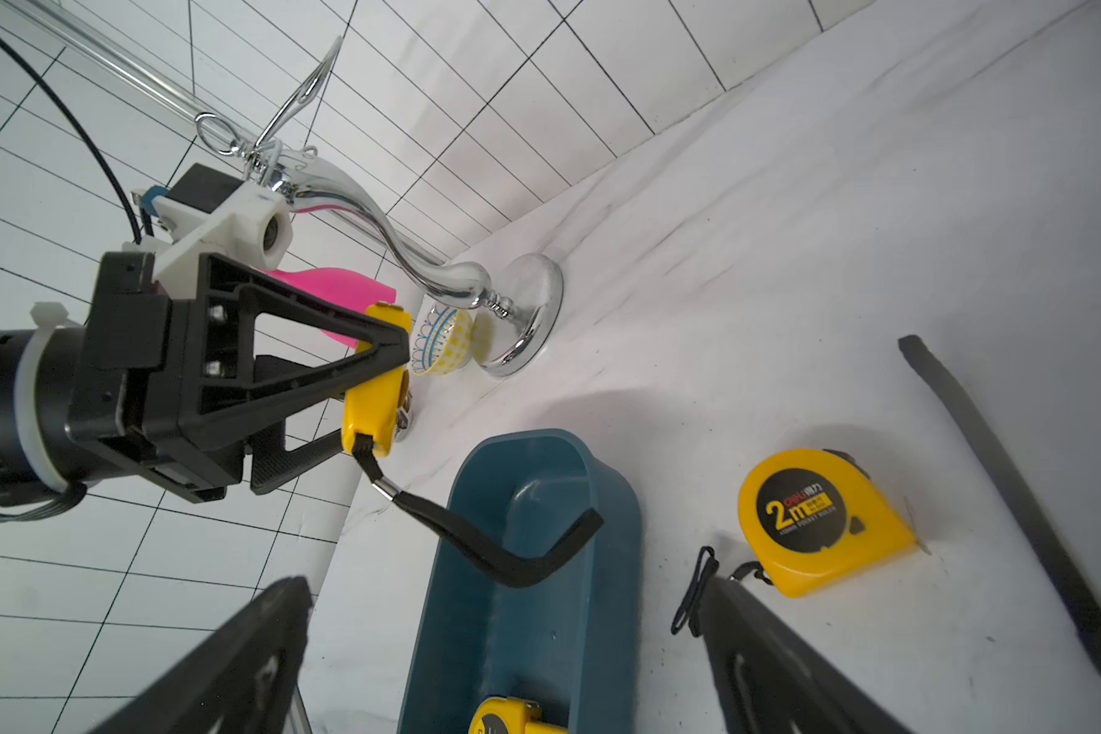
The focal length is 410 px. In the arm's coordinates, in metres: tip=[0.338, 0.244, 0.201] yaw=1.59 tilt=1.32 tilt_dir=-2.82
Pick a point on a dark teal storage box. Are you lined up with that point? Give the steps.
Dark teal storage box: pixel (543, 643)
Where the gripper would land, going straight down: (813, 678)
Error right in the image ≈ -0.169 m
Error up in the image ≈ 0.031 m
Image right, in the arm's axes = (cos(yaw), sin(yaw)) = (cos(1.59), sin(1.59)) = (-0.019, 1.000)
Image up, in the arm's axes = (-sin(yaw), cos(yaw)) = (-1.000, -0.019)
Move = error right × image right + error up × image up = -0.169 × (-0.019, 1.000) + 0.031 × (-1.000, -0.019) = (-0.028, -0.170) m
New position = tip + move = (0.338, 0.244) + (-0.028, -0.170) = (0.310, 0.074) m
Length of the move = √((-0.028)² + (-0.170)²) = 0.172 m
Lined up (within 0.02 m)? 0.172 ≥ 0.02, so no
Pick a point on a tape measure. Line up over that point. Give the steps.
Tape measure: pixel (821, 523)
Where the gripper would land, going straight down: (813, 678)
Error right in the image ≈ 0.034 m
Error up in the image ≈ 0.048 m
Image right, in the arm's axes = (cos(yaw), sin(yaw)) = (cos(1.59), sin(1.59)) = (-0.019, 1.000)
Image up, in the arm's axes = (-sin(yaw), cos(yaw)) = (-1.000, -0.019)
Move = error right × image right + error up × image up = 0.034 × (-0.019, 1.000) + 0.048 × (-1.000, -0.019) = (-0.049, 0.033) m
New position = tip + move = (0.338, 0.244) + (-0.049, 0.033) = (0.289, 0.277) m
Length of the move = √((-0.049)² + 0.033²) = 0.059 m
Lined up already (within 0.02 m)? 0.059 ≥ 0.02, so no
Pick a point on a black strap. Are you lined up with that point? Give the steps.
Black strap: pixel (914, 347)
Where the gripper would land, going straight down: (813, 678)
Error right in the image ≈ 0.098 m
Error up in the image ≈ 0.110 m
Image right, in the arm's axes = (cos(yaw), sin(yaw)) = (cos(1.59), sin(1.59)) = (-0.019, 1.000)
Image up, in the arm's axes = (-sin(yaw), cos(yaw)) = (-1.000, -0.019)
Move = error right × image right + error up × image up = 0.098 × (-0.019, 1.000) + 0.110 × (-1.000, -0.019) = (-0.112, 0.096) m
New position = tip + move = (0.338, 0.244) + (-0.112, 0.096) = (0.226, 0.340) m
Length of the move = √((-0.112)² + 0.096²) = 0.148 m
Lined up (within 0.02 m)? 0.148 ≥ 0.02, so no
